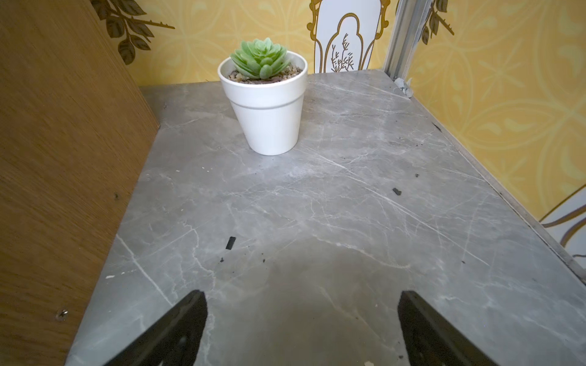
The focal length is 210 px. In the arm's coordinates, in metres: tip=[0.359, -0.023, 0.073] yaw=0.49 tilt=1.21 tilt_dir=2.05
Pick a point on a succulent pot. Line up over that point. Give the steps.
Succulent pot: pixel (269, 120)
Spot straight below the gripper: (299, 332)
Offset right in the image ≈ -0.033 m
Offset up in the image ≈ 0.167 m
Image right, in the arm's axes = (cos(yaw), sin(yaw)) = (cos(0.49), sin(0.49)) = (0.882, 0.471)
Image up, in the arm's axes = (-sin(yaw), cos(yaw)) = (-0.471, 0.882)
Move = offset right · image right + offset up · image up = -0.033 · (0.882, 0.471) + 0.167 · (-0.471, 0.882) = (-0.108, 0.132) m
New position = tip + move = (0.359, -0.023) + (-0.108, 0.132) = (0.251, 0.109) m
Distance to move = √((-0.108)² + 0.132²) = 0.171 m
Already lined up (within 0.02 m)? 0.171 ≥ 0.02, so no
